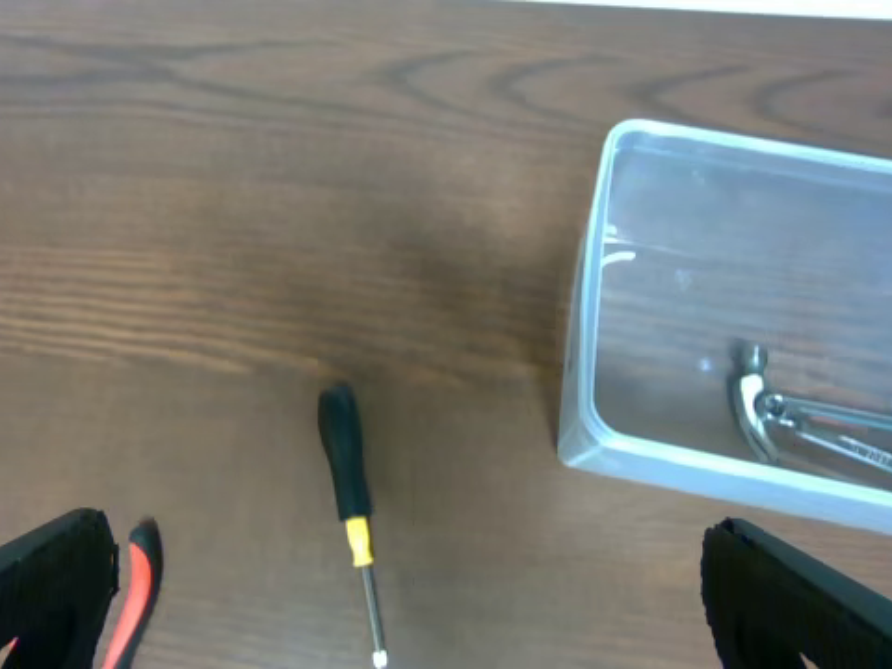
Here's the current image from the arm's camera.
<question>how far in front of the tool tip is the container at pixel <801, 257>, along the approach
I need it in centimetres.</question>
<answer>Roughly 31.4 centimetres ahead of the tips.</answer>
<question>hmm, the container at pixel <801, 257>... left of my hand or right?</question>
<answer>Pretty sure it's right.</answer>
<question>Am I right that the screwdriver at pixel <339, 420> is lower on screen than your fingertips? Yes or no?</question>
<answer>No.</answer>
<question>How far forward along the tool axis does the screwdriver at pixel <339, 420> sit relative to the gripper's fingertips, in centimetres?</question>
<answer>I'd say 21.9 centimetres.</answer>
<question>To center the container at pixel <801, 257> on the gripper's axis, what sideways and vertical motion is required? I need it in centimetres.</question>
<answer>It's 26.2 centimetres right and 5.8 centimetres down in the gripper's frame.</answer>
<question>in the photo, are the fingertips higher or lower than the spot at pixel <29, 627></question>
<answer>The fingertips are higher in the photo.</answer>
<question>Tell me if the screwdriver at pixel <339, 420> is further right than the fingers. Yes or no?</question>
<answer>No</answer>
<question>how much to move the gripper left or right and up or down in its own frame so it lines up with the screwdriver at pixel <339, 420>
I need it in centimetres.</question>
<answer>It's 4.1 centimetres left and 12.4 centimetres down.</answer>
